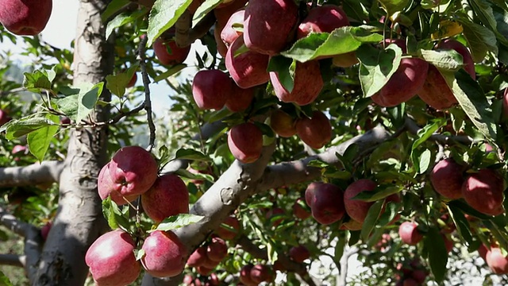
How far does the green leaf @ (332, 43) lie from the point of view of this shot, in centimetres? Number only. 78.5
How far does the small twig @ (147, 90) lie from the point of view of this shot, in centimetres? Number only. 105.3
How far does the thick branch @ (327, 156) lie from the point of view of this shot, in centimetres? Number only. 147.0
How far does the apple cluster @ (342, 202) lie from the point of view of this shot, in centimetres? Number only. 125.1
